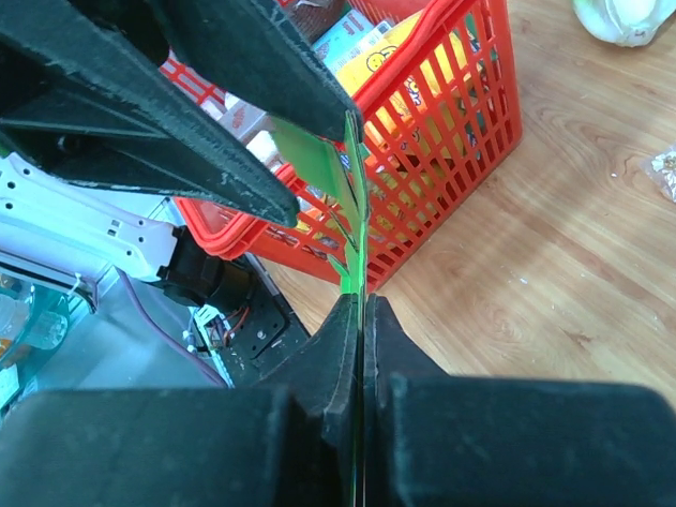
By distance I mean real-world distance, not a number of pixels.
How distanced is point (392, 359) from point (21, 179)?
1.446 feet

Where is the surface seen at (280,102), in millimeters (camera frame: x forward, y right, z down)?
(137, -17, -45)

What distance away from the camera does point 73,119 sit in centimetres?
12.2

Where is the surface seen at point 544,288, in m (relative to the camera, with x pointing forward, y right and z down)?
(0.432, 0.200, 0.034)

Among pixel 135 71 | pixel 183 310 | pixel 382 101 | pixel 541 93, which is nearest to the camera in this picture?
pixel 135 71

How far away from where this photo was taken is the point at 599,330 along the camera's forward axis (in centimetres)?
39.3

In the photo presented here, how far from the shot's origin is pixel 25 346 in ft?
2.691

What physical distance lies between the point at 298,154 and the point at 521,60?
49.8cm

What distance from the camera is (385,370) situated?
8.4 cm

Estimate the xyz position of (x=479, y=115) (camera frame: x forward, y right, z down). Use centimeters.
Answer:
(42.8, 13.5, -13.1)

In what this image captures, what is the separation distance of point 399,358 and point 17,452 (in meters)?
0.068

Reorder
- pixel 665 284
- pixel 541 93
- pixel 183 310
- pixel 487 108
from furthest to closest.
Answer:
pixel 183 310 > pixel 541 93 > pixel 487 108 > pixel 665 284

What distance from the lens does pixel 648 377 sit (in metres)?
0.360

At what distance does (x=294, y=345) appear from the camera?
56.7 centimetres

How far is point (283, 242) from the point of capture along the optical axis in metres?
0.388

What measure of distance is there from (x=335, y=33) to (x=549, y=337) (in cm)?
44.4

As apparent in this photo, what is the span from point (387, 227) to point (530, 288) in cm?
15.3

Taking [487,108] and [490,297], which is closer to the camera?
[487,108]

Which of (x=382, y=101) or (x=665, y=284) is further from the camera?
(x=665, y=284)

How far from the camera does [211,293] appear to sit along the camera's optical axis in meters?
0.573

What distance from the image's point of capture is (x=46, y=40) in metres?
0.094

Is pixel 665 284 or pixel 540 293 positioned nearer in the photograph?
pixel 665 284

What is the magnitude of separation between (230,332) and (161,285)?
0.130 m
